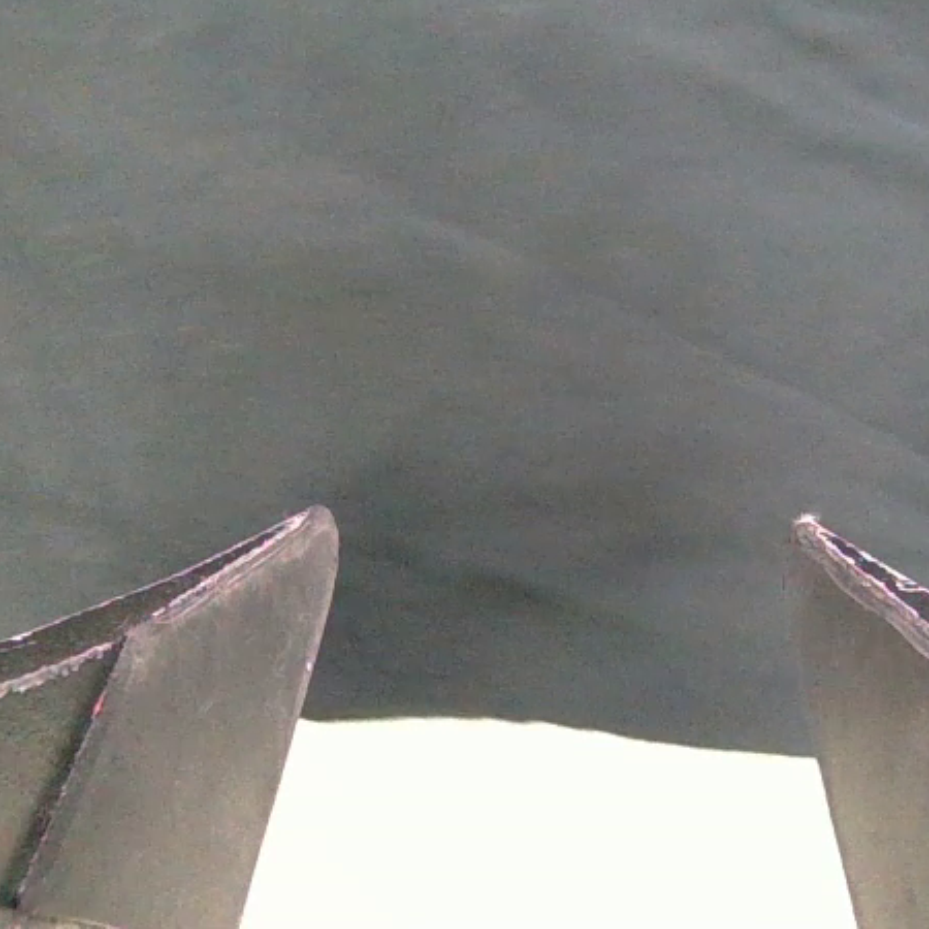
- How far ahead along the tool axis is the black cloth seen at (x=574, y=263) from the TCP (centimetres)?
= 11.4
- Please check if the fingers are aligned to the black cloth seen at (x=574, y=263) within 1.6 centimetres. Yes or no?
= No
